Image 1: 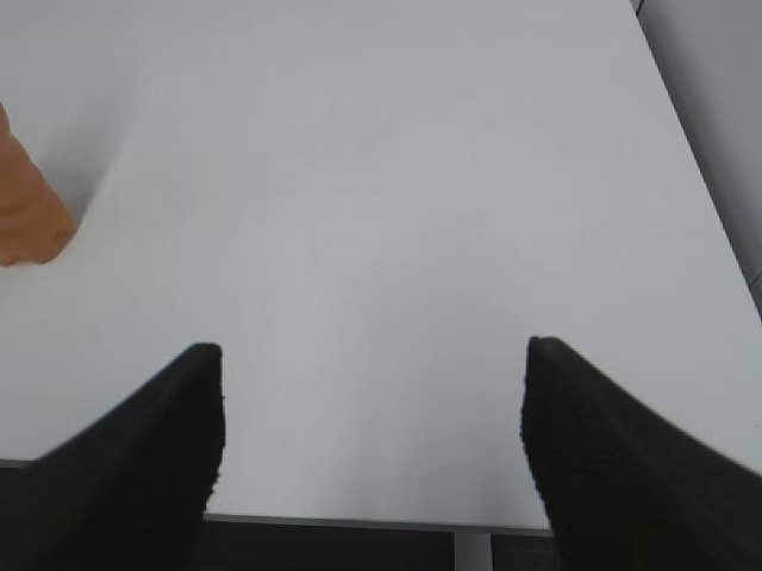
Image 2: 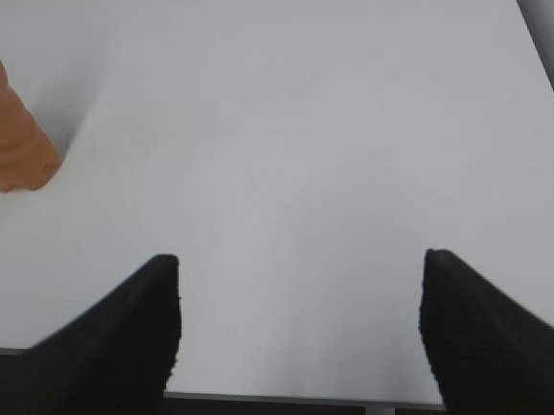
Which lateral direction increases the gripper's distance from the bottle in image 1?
Right.
